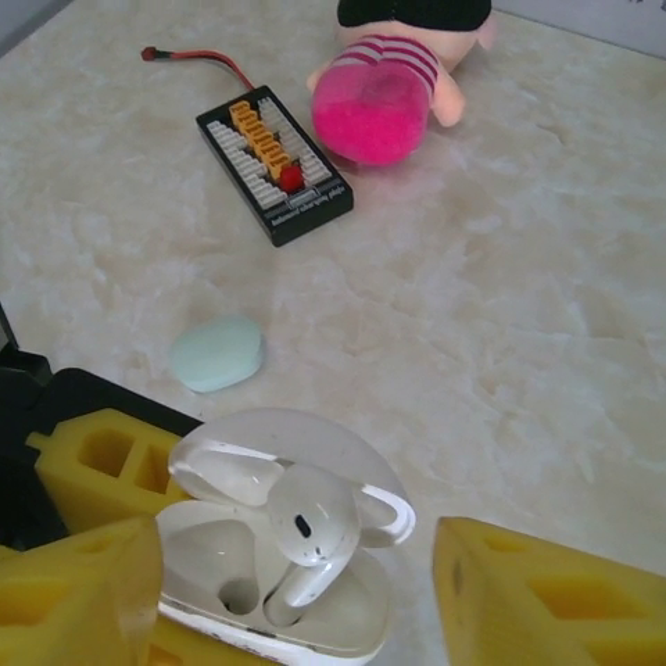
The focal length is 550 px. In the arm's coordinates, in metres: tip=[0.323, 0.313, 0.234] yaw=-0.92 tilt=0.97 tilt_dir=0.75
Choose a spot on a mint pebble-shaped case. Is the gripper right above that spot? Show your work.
Mint pebble-shaped case: pixel (217, 351)
Where the gripper would land: (300, 547)
Gap right in the picture: about -0.074 m
Gap up in the picture: about 0.143 m
Picture right, in the arm's axes = (cos(yaw), sin(yaw)) = (cos(-0.92), sin(-0.92)) = (0.606, -0.796)
Picture up, in the arm's axes = (-sin(yaw), cos(yaw)) = (0.796, 0.606)
Move = gap right * picture right + gap up * picture up = -0.074 * (0.606, -0.796) + 0.143 * (0.796, 0.606) = (0.069, 0.146) m
New position = tip + move = (0.323, 0.313) + (0.069, 0.146) = (0.392, 0.459) m
Length of the move = sqrt(0.069^2 + 0.146^2) = 0.161 m
Lined up (within 0.02 m)? 0.161 >= 0.02, so no
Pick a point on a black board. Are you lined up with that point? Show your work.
Black board: pixel (274, 168)
Where the gripper would land: (300, 547)
Gap right in the picture: about -0.041 m
Gap up in the picture: about 0.290 m
Picture right, in the arm's axes = (cos(yaw), sin(yaw)) = (cos(-0.92), sin(-0.92)) = (0.606, -0.796)
Picture up, in the arm's axes = (-sin(yaw), cos(yaw)) = (0.796, 0.606)
Move = gap right * picture right + gap up * picture up = -0.041 * (0.606, -0.796) + 0.290 * (0.796, 0.606) = (0.206, 0.208) m
New position = tip + move = (0.323, 0.313) + (0.206, 0.208) = (0.529, 0.521) m
Length of the move = sqrt(0.206^2 + 0.208^2) = 0.293 m
Lined up (within 0.02 m)? 0.293 >= 0.02, so no
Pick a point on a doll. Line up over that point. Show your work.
Doll: pixel (385, 83)
Where the gripper would land: (300, 547)
Gap right in the picture: about 0.042 m
Gap up in the picture: about 0.315 m
Picture right, in the arm's axes = (cos(yaw), sin(yaw)) = (cos(-0.92), sin(-0.92)) = (0.606, -0.796)
Picture up, in the arm's axes = (-sin(yaw), cos(yaw)) = (0.796, 0.606)
Move = gap right * picture right + gap up * picture up = 0.042 * (0.606, -0.796) + 0.315 * (0.796, 0.606) = (0.276, 0.157) m
New position = tip + move = (0.323, 0.313) + (0.276, 0.157) = (0.599, 0.470) m
Length of the move = sqrt(0.276^2 + 0.157^2) = 0.318 m
Lined up already (within 0.02 m)? 0.318 >= 0.02, so no
